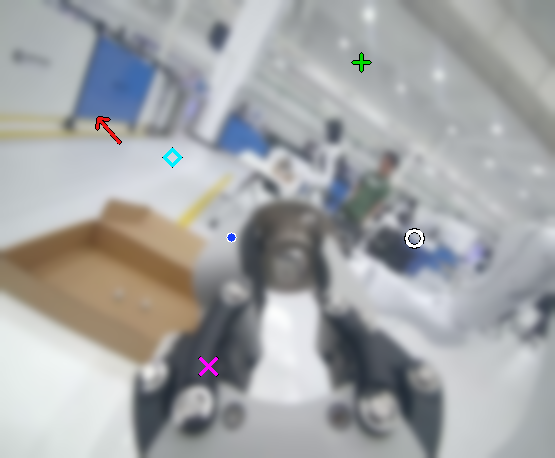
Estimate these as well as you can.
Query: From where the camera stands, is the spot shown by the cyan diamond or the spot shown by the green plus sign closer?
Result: the spot shown by the cyan diamond
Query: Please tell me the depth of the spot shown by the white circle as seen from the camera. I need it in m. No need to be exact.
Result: about 5.2 meters
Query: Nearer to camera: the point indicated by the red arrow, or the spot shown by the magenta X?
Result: the spot shown by the magenta X
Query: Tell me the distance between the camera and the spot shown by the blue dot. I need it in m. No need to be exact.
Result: about 0.1 meters
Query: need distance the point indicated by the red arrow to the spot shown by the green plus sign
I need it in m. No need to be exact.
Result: about 4.9 meters
